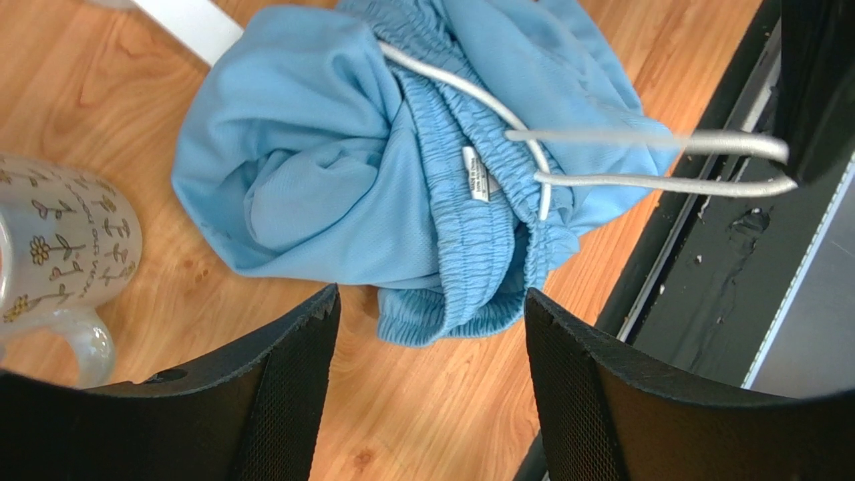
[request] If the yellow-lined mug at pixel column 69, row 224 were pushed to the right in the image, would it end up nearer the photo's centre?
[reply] yes
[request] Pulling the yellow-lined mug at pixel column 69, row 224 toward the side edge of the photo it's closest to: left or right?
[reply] left
